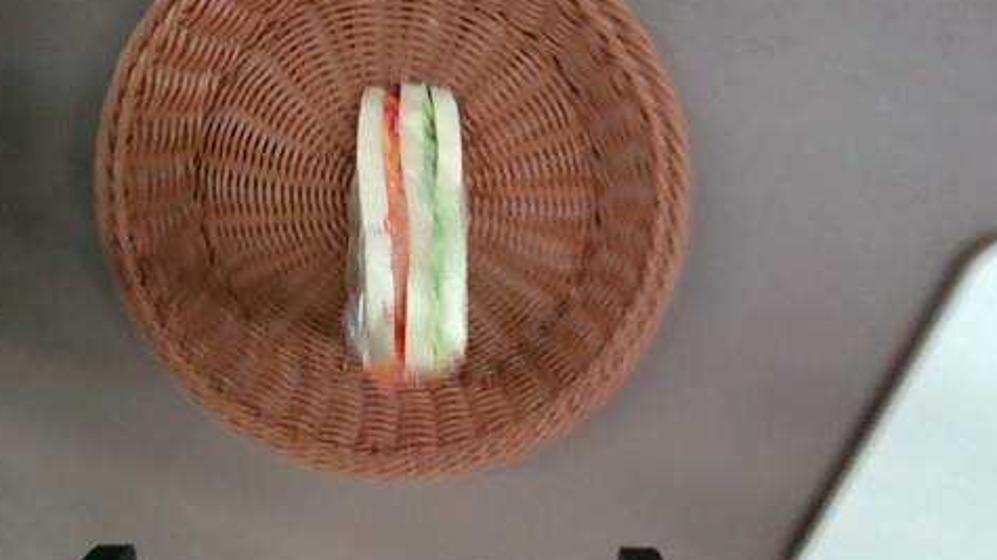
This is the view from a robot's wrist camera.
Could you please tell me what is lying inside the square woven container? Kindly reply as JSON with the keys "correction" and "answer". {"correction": "The woven container is round, not square.", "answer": "a sandwich"}
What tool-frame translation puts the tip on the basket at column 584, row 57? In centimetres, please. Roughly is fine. 8 right / 13 up / 26 forward
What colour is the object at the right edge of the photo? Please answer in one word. White
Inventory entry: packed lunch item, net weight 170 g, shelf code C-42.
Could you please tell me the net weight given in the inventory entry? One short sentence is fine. The net weight given is 170 g.
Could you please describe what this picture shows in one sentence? A wrapped sandwich with red and green fillings lies in a round woven basket on a grey surface, with part of a white object visible at the right edge.
